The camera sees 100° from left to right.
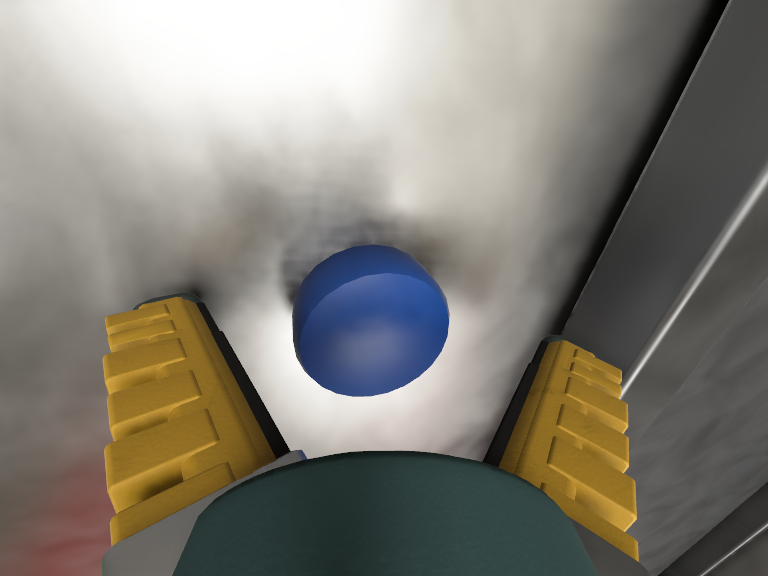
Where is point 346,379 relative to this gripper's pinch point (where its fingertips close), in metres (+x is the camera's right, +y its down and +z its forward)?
(-0.011, 0.011, 0.003)

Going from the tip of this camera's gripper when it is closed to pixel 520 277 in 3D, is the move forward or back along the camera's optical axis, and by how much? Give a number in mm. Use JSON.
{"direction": "forward", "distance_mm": 31}

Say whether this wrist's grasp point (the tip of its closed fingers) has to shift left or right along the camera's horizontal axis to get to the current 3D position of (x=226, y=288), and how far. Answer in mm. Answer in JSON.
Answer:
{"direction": "left", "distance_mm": 53}

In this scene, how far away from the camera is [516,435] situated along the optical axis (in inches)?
2.86

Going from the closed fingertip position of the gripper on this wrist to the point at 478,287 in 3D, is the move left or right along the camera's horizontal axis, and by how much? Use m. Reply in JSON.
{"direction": "right", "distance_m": 0.045}

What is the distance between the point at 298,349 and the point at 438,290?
5.3 cm

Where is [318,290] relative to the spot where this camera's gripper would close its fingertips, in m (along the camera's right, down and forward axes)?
(-0.018, -0.022, -0.011)

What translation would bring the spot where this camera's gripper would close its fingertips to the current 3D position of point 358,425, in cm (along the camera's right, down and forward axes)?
(-1.0, 4.9, 5.3)

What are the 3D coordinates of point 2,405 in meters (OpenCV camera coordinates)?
(-0.135, 0.042, 0.114)

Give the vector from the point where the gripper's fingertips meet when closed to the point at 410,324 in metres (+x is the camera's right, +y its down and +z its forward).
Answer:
(0.012, -0.010, -0.002)

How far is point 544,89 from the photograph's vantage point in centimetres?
10.9

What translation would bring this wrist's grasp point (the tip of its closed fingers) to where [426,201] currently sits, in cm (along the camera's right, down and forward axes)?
(1.8, -5.4, 0.1)

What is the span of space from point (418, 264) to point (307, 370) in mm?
56

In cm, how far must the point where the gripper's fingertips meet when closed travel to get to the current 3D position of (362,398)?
5.5

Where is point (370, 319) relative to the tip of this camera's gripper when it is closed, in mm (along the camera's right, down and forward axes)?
(-2, -12, -8)

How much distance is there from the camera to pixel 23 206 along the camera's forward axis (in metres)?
0.088

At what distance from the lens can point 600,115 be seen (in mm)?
119

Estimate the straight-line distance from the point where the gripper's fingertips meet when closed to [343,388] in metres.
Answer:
0.021

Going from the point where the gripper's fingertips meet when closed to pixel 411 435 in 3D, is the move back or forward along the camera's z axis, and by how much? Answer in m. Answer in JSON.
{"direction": "forward", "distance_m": 0.069}

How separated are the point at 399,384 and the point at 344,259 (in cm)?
5.6
